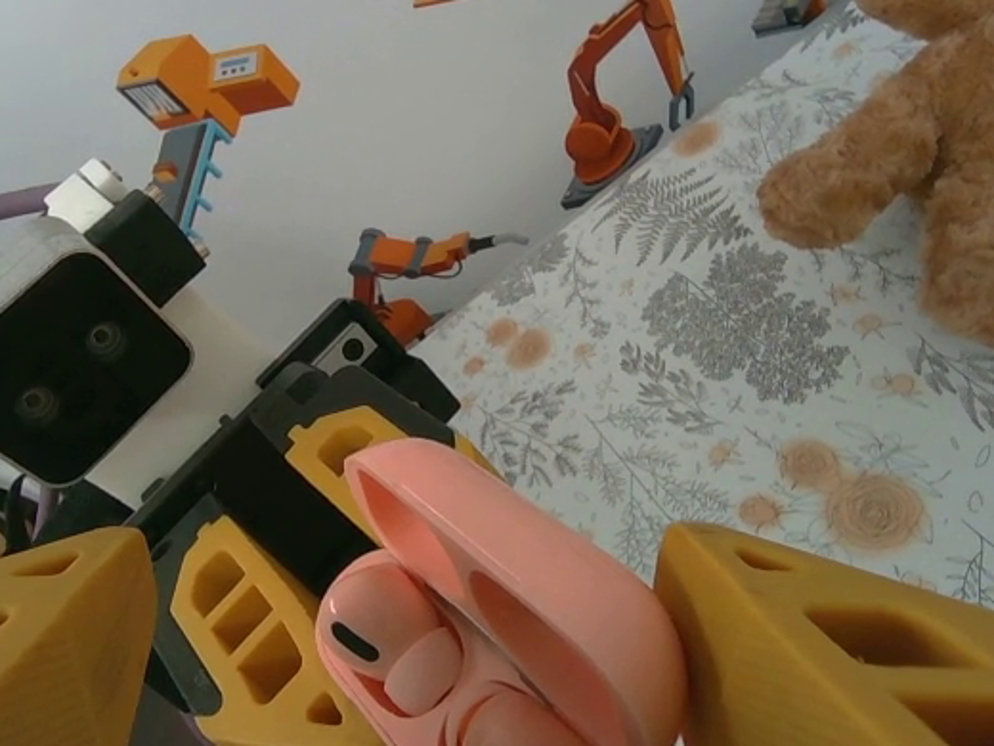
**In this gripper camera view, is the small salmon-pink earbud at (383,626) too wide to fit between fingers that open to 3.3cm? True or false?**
false

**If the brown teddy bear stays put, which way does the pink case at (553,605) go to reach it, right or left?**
right

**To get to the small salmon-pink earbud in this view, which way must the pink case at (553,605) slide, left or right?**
left

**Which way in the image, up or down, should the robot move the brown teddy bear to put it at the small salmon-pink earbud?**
down

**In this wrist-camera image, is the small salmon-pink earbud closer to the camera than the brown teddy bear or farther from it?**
closer

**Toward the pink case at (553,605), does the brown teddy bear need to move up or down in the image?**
down

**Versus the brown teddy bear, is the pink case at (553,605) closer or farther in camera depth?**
closer

